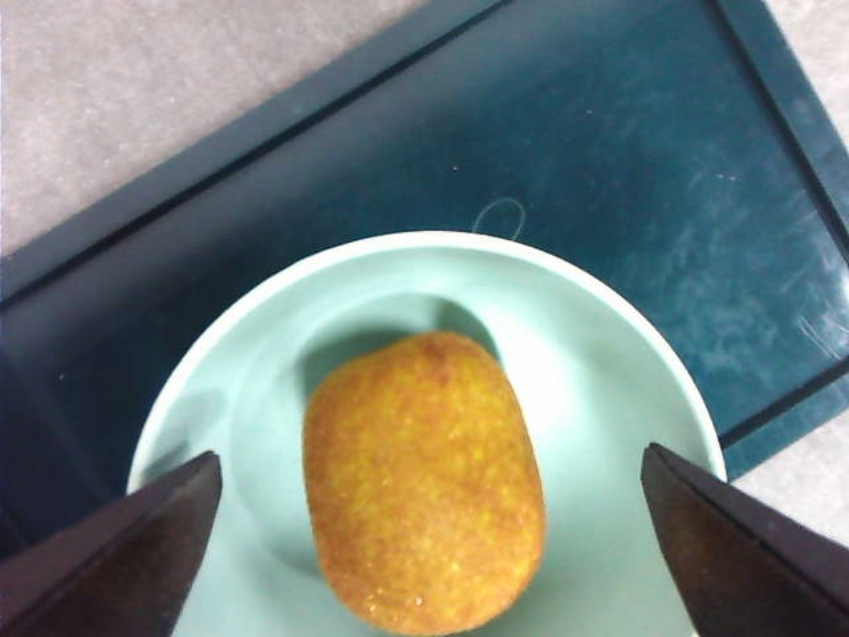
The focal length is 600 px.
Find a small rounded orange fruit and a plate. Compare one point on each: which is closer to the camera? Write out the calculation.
Small rounded orange fruit: pixel (422, 477), depth ~ 13.0 cm
Plate: pixel (602, 388), depth ~ 16.3 cm
Compare the depths: 13.0 < 16.3
Closer: small rounded orange fruit
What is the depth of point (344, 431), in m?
0.136
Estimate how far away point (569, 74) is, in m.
0.175
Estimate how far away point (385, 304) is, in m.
0.163
